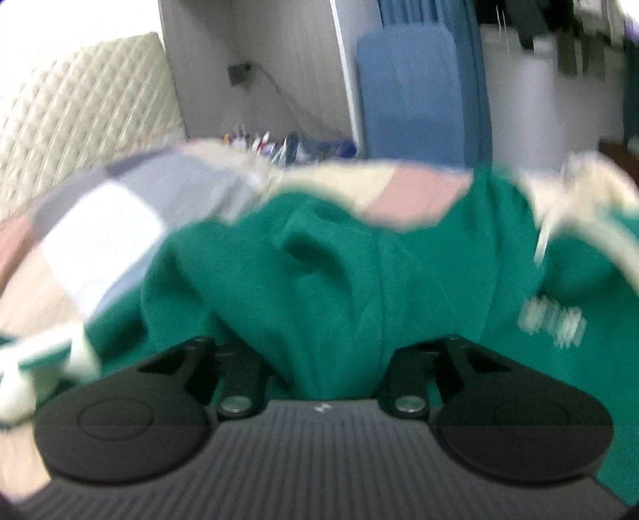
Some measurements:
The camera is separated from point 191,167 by 46.5 cm.
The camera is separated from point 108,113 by 58.8 cm.
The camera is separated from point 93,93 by 53.0 cm.
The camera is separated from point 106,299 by 28.7 cm.
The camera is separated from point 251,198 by 44.8 cm.
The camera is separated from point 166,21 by 72.2 cm.
